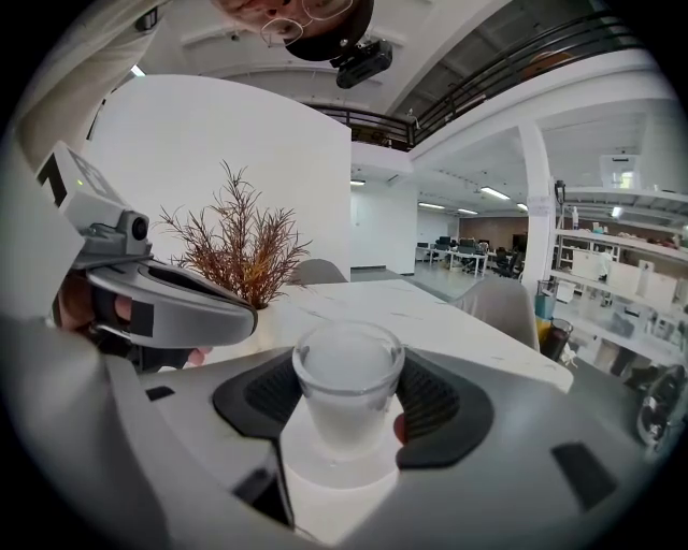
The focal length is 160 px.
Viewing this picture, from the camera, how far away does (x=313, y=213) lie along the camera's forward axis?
122.2cm

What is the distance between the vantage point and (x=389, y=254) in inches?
176.67

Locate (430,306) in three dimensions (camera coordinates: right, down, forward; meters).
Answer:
(0.235, 0.099, 0.423)

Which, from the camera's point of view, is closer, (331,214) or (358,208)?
(331,214)

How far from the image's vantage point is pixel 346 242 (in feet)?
4.909

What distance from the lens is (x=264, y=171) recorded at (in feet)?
2.997

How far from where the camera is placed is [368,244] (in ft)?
14.058

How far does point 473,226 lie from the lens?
445.6cm

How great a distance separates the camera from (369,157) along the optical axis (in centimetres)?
278.7

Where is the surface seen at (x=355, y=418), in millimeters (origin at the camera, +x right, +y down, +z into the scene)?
(5, 82, 72)

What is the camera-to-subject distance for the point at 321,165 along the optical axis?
1217 mm

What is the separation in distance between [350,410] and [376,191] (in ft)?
15.272

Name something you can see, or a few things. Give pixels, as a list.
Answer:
- cup (346, 387)

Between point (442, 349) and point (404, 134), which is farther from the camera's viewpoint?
point (404, 134)

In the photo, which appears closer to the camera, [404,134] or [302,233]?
[302,233]

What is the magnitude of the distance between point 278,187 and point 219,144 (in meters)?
0.481

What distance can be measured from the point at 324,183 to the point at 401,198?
373.3 cm

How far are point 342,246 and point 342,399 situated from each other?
1.431 metres
